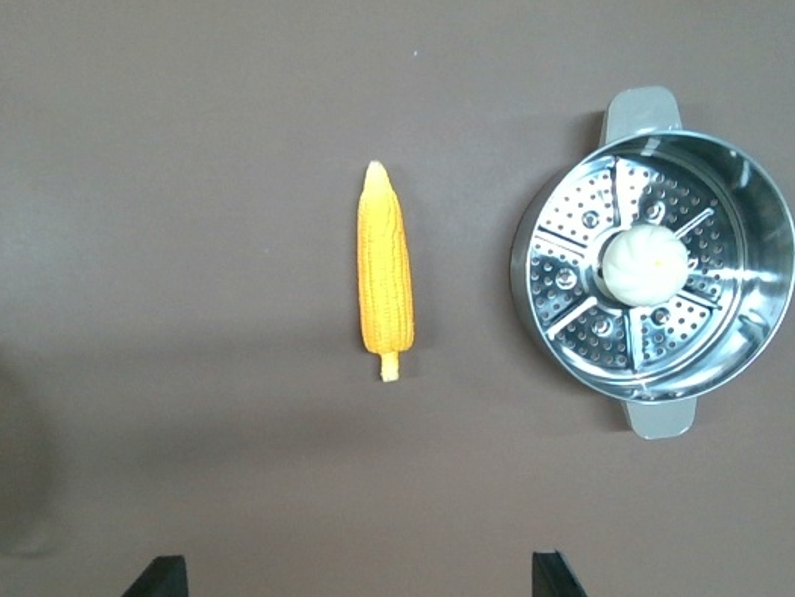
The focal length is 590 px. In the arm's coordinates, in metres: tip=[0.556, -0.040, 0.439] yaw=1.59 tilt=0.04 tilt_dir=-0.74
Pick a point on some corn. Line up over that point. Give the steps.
Corn: at (382, 241)
Where the gripper would land: (395, 352)
Gap right in the picture ≈ -0.011 m
Gap up in the picture ≈ 0.104 m
Picture right, in the arm's axes = (cos(yaw), sin(yaw)) = (cos(1.59), sin(1.59)) = (-0.019, 1.000)
Picture up, in the arm's axes = (-sin(yaw), cos(yaw)) = (-1.000, -0.019)
Move = gap right * picture right + gap up * picture up = -0.011 * (-0.019, 1.000) + 0.104 * (-1.000, -0.019) = (-0.104, -0.013) m
New position = tip + move = (0.556, -0.040) + (-0.104, -0.013) = (0.452, -0.053) m
Length of the move = sqrt((-0.104)^2 + (-0.013)^2) = 0.105 m
Already lined up (within 0.02 m)? 0.105 >= 0.02, so no
